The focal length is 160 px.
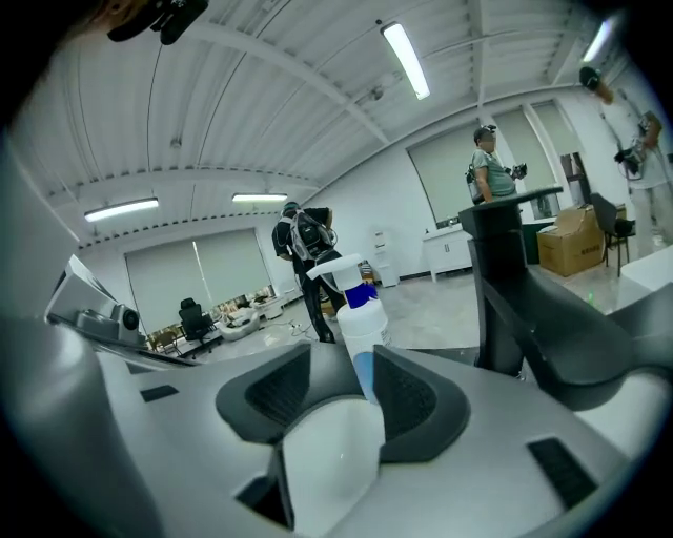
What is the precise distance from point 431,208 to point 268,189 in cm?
323.6

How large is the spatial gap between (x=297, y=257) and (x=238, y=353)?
2.062 metres

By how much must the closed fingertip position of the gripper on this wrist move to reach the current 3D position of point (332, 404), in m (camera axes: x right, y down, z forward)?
(0.000, 0.137, 0.074)

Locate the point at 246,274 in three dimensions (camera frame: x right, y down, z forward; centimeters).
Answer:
(-246.7, 19.5, 393.8)

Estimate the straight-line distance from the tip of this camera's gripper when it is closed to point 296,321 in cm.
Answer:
310.2

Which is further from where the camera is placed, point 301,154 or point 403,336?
point 301,154

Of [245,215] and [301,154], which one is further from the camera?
[245,215]

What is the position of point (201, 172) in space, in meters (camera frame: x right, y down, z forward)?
(-2.012, -1.399, 1.694)

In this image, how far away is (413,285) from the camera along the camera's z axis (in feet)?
8.854

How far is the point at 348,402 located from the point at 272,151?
9.755 feet

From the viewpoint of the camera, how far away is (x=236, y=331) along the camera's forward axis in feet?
8.921

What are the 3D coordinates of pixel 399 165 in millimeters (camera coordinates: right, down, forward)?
(1213, -2031, 2719)

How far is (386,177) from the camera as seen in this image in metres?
2.915

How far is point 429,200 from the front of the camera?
104.02 inches

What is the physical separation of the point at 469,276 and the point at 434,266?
57.4cm

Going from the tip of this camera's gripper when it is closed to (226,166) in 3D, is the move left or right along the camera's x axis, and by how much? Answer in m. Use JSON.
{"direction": "left", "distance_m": 1.743}

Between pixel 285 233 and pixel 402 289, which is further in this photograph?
pixel 402 289

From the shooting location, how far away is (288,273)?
4701 mm

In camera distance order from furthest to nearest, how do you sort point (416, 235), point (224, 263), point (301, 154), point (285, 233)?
point (224, 263) > point (416, 235) > point (301, 154) > point (285, 233)

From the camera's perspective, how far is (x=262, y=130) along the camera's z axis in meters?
1.598

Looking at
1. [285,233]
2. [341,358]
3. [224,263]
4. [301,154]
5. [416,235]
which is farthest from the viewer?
[224,263]

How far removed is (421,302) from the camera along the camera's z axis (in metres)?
1.960

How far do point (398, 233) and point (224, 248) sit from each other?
165.72 inches

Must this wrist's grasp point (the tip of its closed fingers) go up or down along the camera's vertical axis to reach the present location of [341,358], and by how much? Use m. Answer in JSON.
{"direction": "down", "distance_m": 0.120}

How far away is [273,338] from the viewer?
2.376 metres

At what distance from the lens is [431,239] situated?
2.274 metres

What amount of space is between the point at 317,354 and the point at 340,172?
145.51 inches
